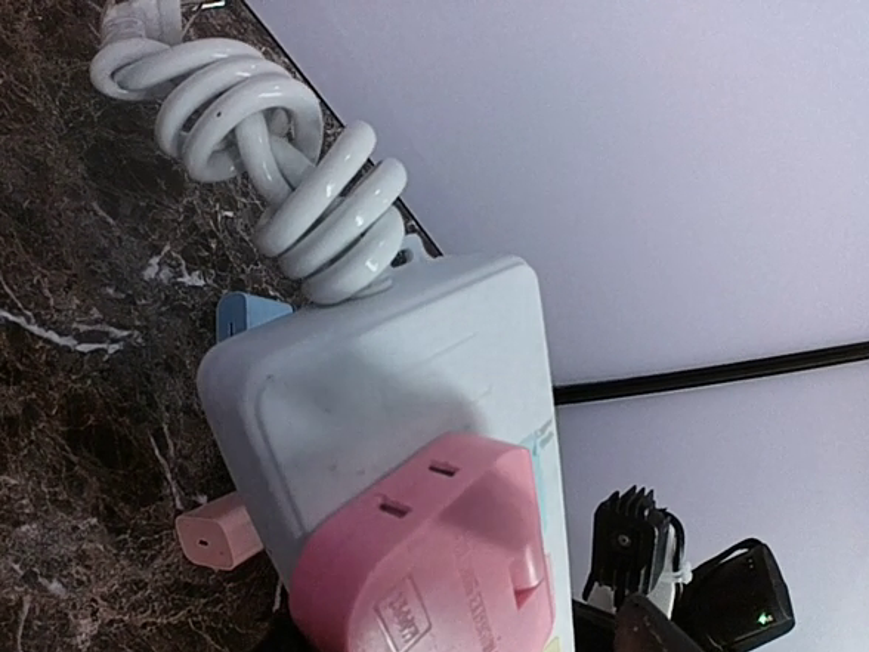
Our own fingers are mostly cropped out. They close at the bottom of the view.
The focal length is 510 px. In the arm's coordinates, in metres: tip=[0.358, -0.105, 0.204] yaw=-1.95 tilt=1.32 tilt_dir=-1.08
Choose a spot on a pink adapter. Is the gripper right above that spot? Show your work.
Pink adapter: at (421, 584)
Going straight down, the gripper lands at: (472, 625)
Offset right in the image ≈ -0.022 m
Offset up in the image ≈ 0.009 m
Image right, in the arm's axes = (cos(yaw), sin(yaw)) = (cos(-1.95), sin(-1.95)) = (-0.370, -0.929)
Image up, in the arm's axes = (-sin(yaw), cos(yaw)) = (0.929, -0.370)
Move = offset right × image right + offset up × image up = -0.022 × (-0.370, -0.929) + 0.009 × (0.929, -0.370) = (0.017, 0.017) m
Target = tip + move = (0.358, -0.105) + (0.017, 0.017) = (0.375, -0.088) m
Distance to move = √(0.017² + 0.017²) = 0.024 m
Lined up (within 0.02 m)? 0.024 ≥ 0.02, so no
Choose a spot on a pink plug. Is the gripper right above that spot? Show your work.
Pink plug: at (217, 538)
Going straight down, the gripper lands at: (472, 625)
Offset right in the image ≈ 0.066 m (as if seen from straight overhead; perspective puts the point's pixel left of the landing spot)
Offset up in the image ≈ 0.020 m
Image right, in the arm's axes = (cos(yaw), sin(yaw)) = (cos(-1.95), sin(-1.95)) = (-0.370, -0.929)
Image up, in the arm's axes = (-sin(yaw), cos(yaw)) = (0.929, -0.370)
Move = offset right × image right + offset up × image up = 0.066 × (-0.370, -0.929) + 0.020 × (0.929, -0.370) = (-0.006, -0.069) m
Target = tip + move = (0.358, -0.105) + (-0.006, -0.069) = (0.352, -0.174) m
Distance to move = √((-0.006)² + (-0.069)²) = 0.069 m
Lined up (within 0.02 m)? 0.069 ≥ 0.02, so no
